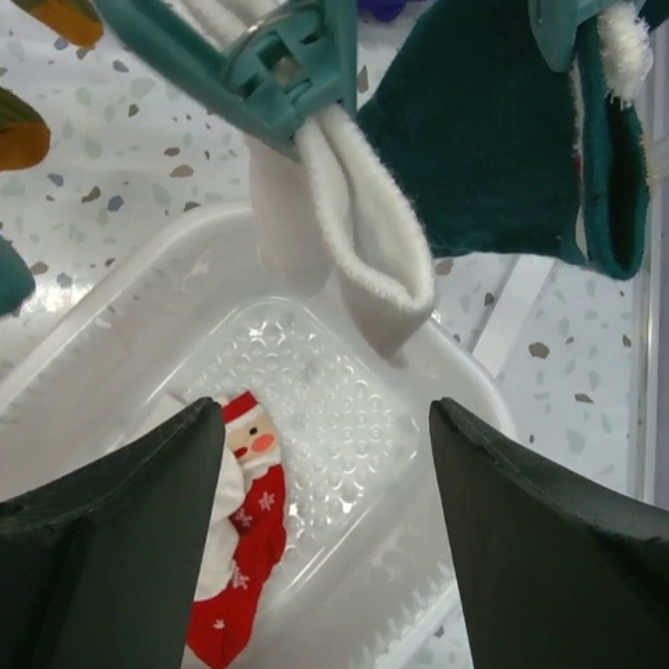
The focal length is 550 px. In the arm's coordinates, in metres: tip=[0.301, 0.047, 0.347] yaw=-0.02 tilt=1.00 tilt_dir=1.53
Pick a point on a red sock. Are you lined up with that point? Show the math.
Red sock: pixel (220, 630)
Going straight down, the gripper lands at: (314, 409)
Error right in the image ≈ -0.075 m
Error up in the image ≈ -0.180 m
Image right, in the arm's axes = (cos(yaw), sin(yaw)) = (cos(-0.02), sin(-0.02)) = (1.000, -0.020)
Image up, in the arm's axes = (-sin(yaw), cos(yaw)) = (0.020, 1.000)
Move = error right × image right + error up × image up = -0.075 × (1.000, -0.020) + (-0.180) × (0.020, 1.000) = (-0.079, -0.178) m
Target = tip + move = (0.301, 0.047) + (-0.079, -0.178) = (0.222, -0.131) m
Distance to move = √((-0.079)² + (-0.178)²) = 0.195 m
Lined up (within 0.02 m)? 0.195 ≥ 0.02, so no
